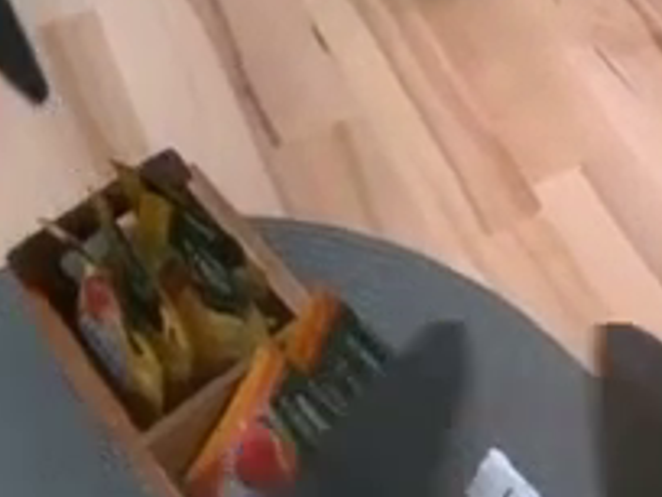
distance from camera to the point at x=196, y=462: 13.7 in
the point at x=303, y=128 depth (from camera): 18.4 in
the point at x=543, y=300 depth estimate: 15.9 in
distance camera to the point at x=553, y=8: 18.9 in
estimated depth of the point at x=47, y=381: 16.5 in
